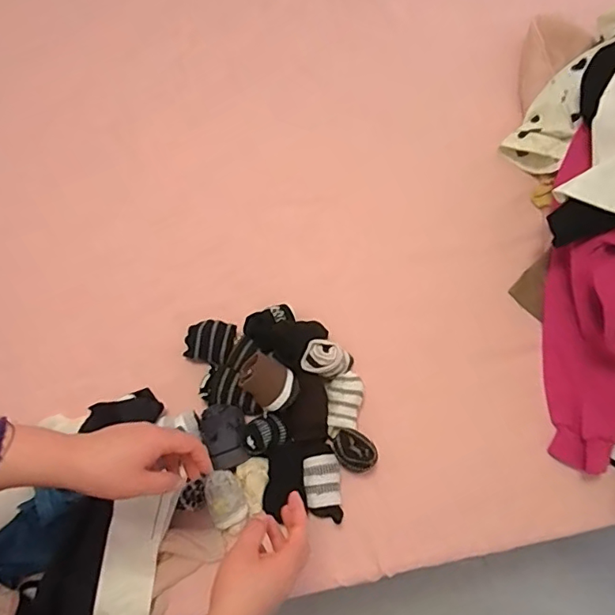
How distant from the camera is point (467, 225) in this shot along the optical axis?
886 mm

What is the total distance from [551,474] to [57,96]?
1.07m

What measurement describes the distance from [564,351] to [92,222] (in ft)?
2.68

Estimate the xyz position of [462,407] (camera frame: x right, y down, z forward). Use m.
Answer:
(0.235, 0.152, 0.766)

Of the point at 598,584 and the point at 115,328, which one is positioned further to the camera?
the point at 598,584

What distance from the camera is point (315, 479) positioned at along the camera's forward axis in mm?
696

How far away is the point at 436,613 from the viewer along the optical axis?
52.52 inches

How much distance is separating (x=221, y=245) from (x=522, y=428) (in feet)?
1.83

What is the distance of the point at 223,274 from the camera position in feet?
2.80

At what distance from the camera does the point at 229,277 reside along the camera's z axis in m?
0.85

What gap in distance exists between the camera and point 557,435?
0.74m

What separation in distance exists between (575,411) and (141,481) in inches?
23.69

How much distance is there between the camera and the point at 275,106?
0.92 meters

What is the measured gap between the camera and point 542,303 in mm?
799

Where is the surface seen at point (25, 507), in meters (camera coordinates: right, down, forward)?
(-0.363, 0.258, 0.650)

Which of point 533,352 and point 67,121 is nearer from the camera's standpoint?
point 533,352

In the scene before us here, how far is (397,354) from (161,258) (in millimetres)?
435

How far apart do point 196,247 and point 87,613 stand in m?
0.55

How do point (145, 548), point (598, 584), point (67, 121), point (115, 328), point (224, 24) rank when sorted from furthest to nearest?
point (598, 584) → point (224, 24) → point (67, 121) → point (115, 328) → point (145, 548)

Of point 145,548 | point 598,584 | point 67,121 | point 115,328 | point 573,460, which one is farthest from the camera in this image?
point 598,584

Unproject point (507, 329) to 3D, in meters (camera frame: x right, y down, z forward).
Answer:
(0.320, 0.035, 0.804)

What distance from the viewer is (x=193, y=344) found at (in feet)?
2.49
